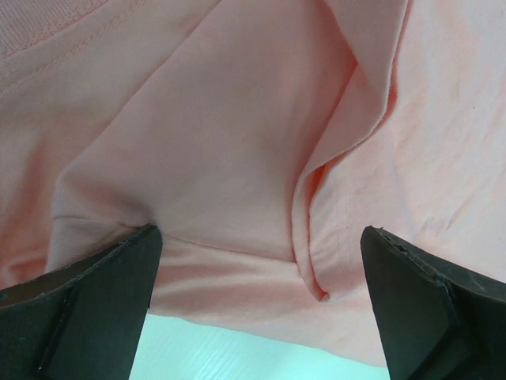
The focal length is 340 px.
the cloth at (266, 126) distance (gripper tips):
47 mm
